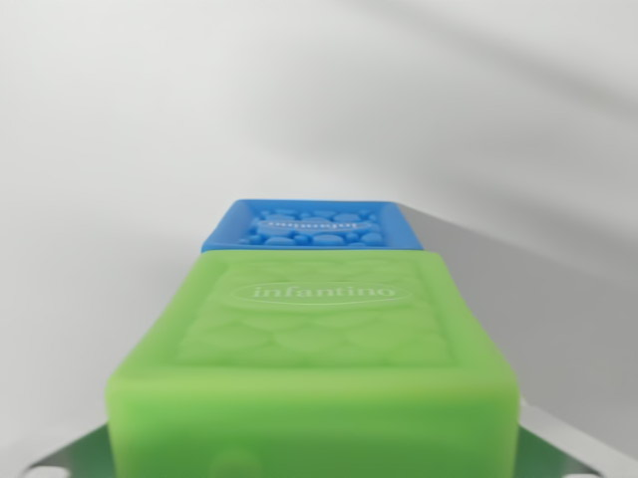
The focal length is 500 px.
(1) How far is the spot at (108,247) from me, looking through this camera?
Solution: It's 0.168 m away.
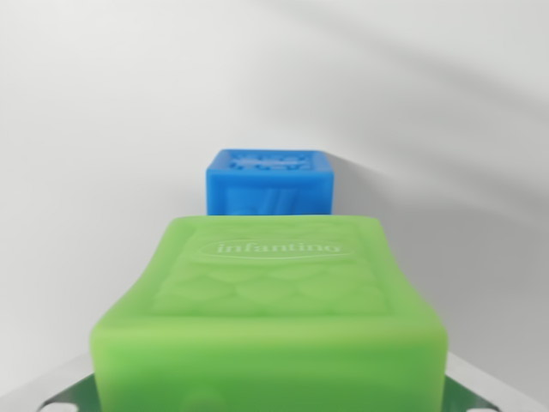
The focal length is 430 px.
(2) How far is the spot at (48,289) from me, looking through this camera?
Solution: It's 0.245 m away.
